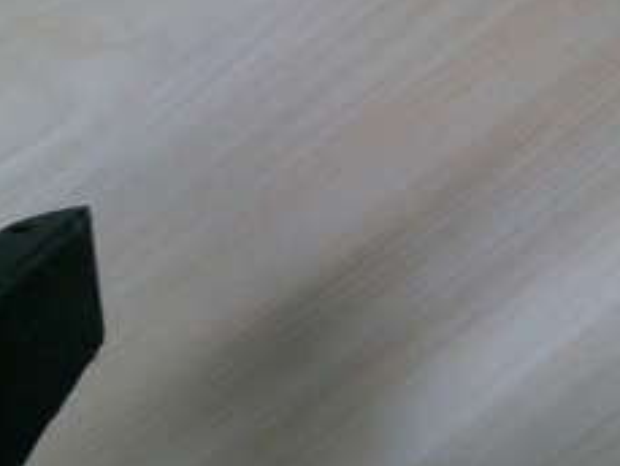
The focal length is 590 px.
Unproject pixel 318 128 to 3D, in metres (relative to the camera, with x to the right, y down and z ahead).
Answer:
(0.002, -0.028, 0.156)

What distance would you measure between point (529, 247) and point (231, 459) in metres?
0.094

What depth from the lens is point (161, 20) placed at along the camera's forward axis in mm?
157

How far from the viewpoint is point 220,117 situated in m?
0.155

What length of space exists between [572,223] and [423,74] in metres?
0.057

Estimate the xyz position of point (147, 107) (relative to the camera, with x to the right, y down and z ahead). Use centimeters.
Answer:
(-4.2, -3.3, 15.5)

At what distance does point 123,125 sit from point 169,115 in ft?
0.040

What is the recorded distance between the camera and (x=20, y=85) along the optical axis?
154 millimetres

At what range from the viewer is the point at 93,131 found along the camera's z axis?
0.154 metres

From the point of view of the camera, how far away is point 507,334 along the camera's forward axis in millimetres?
152

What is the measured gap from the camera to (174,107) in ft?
0.509

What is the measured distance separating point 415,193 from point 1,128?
108 millimetres

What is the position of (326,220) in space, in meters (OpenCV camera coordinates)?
(0.004, -0.003, 0.153)

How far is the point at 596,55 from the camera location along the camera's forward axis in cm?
16.2

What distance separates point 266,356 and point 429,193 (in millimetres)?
60

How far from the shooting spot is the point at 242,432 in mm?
147

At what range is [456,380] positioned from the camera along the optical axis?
0.492ft

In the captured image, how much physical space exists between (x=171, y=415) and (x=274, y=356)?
2.9 cm
